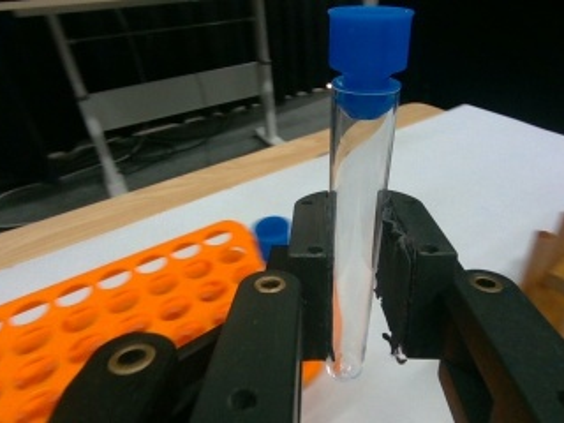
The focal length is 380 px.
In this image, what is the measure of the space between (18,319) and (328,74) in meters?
2.486

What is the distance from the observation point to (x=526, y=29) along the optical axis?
0.958 m

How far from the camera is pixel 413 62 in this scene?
1.416 meters

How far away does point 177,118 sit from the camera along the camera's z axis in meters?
2.197

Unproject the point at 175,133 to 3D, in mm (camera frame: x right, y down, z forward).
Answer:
(-574, -428, 2148)

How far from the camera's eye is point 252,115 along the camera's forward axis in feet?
7.510

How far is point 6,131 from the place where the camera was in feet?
4.750

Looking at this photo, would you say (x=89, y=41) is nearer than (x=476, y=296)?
No

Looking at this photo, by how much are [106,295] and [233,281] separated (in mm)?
73

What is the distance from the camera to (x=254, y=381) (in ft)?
0.171

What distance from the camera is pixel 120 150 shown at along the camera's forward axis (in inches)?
78.11

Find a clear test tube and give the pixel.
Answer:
[360, 219]

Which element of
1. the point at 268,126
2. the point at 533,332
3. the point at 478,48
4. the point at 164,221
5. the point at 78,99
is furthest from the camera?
the point at 268,126

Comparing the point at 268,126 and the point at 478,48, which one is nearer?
the point at 478,48

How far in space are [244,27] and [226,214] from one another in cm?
195.0

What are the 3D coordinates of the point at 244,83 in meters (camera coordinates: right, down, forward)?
(-0.170, -0.587, 1.780)

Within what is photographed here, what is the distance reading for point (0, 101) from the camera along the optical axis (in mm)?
1368

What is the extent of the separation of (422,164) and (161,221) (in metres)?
0.287
